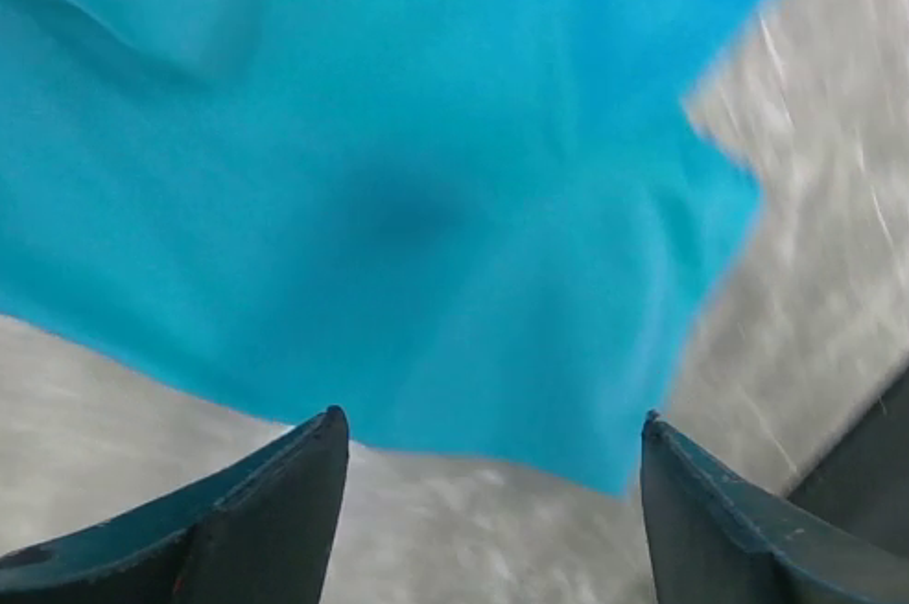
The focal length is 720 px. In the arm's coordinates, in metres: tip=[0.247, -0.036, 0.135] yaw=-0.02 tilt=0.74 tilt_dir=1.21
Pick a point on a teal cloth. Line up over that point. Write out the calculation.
Teal cloth: at (299, 159)
Where the gripper would land: (406, 334)
Offset right in the image ≈ -0.035 m
Offset up in the image ≈ 0.062 m
Image right, in the arm's axes = (cos(yaw), sin(yaw)) = (cos(-0.02), sin(-0.02)) = (1.000, -0.020)
Image up, in the arm's axes = (-sin(yaw), cos(yaw)) = (0.020, 1.000)
Move = offset right · image right + offset up · image up = -0.035 · (1.000, -0.020) + 0.062 · (0.020, 1.000) = (-0.034, 0.063) m
New position = tip + move = (0.247, -0.036) + (-0.034, 0.063) = (0.213, 0.027) m
Length of the move = √((-0.034)² + 0.063²) = 0.072 m
Lined up before the move (within 0.02 m)? 0.072 ≥ 0.02, so no
